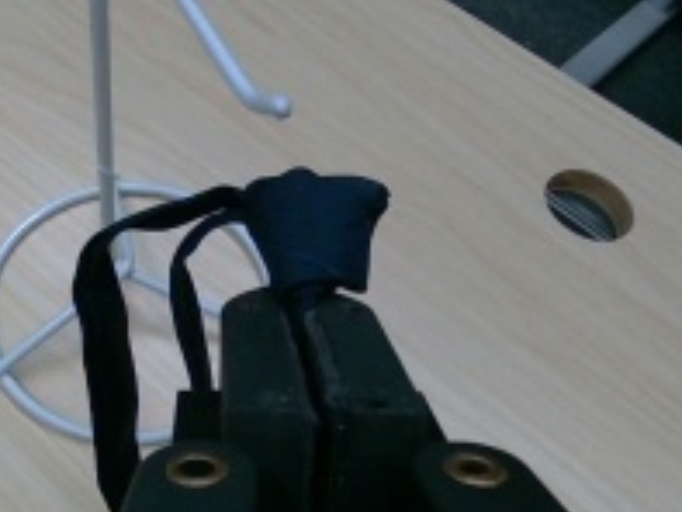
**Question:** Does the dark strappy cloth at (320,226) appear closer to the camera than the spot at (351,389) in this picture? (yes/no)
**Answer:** no

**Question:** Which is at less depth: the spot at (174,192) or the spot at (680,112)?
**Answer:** spot at (174,192)

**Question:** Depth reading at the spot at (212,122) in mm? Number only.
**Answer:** 412

